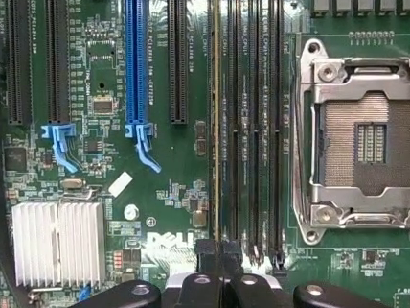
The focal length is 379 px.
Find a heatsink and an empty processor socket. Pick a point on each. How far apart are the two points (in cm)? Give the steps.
Heatsink: at (59, 244), depth: about 19.0 cm
Empty processor socket: at (375, 141), depth: about 18.6 cm
Gap across the image: about 16.6 cm
Depth gap = 19.0 - 18.6 = 0.4 cm
Total distance = sqrt(gap across the image^2 + depth gap^2) = sqrt(16.6^2 + 0.4^2) = 16.6 cm
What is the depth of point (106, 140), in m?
0.195
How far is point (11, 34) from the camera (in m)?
0.189
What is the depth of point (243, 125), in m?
0.189
